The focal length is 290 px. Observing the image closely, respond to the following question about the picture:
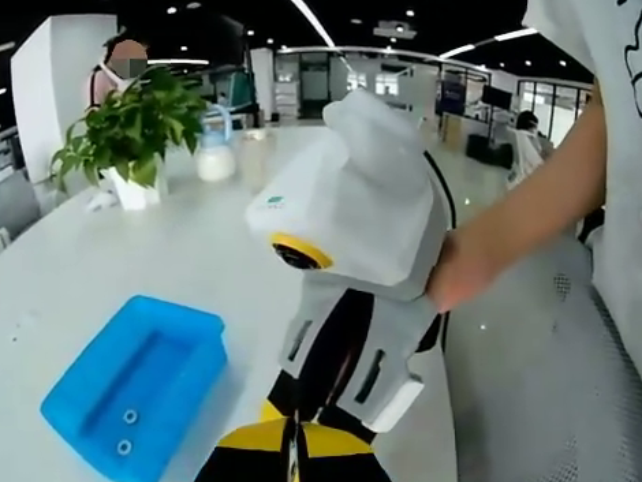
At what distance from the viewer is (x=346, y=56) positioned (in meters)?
5.183

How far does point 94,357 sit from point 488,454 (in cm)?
37.5

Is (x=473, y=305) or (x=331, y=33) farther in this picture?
(x=331, y=33)

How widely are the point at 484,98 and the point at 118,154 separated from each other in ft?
16.916

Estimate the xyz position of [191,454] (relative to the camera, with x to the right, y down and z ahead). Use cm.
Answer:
(-10.3, 16.9, 16.9)

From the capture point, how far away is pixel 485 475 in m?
0.150

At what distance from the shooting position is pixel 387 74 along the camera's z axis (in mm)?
5297

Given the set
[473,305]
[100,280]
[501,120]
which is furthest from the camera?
[501,120]

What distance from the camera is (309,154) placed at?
0.117 metres

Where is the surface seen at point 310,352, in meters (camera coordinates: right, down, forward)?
(-0.005, 0.061, 0.151)

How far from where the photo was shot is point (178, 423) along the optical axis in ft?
0.572

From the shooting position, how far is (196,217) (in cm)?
54.4

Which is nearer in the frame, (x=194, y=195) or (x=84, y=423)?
(x=84, y=423)

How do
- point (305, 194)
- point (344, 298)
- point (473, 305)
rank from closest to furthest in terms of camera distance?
point (305, 194)
point (344, 298)
point (473, 305)

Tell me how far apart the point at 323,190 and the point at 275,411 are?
12.9 centimetres

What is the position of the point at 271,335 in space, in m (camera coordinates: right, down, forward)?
(-0.052, 0.098, 0.288)

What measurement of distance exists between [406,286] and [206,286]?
308mm

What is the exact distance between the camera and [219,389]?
0.227 metres

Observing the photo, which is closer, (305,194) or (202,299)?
(305,194)

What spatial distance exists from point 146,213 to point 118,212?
118 mm

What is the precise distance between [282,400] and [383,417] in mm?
65

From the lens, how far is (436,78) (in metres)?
5.173

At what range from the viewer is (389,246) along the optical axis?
103 mm
